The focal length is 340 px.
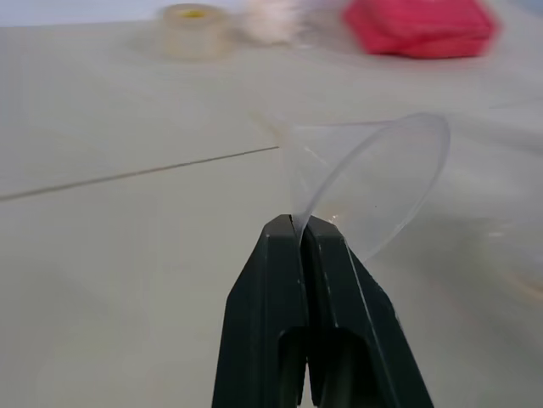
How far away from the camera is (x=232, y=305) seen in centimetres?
6.3

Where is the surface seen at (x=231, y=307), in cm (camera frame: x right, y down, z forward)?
(-0.8, 1.9, 6.3)

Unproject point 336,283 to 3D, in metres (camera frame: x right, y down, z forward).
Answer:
(0.012, 0.015, 0.063)

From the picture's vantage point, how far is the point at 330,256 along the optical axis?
0.227 ft

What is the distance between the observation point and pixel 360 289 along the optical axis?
63 mm

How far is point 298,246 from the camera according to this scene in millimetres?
72

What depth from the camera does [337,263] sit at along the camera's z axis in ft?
0.222

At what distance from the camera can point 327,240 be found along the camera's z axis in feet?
0.242

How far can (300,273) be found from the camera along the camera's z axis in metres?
0.066

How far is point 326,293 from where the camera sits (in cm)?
6.2

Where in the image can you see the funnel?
(373, 178)
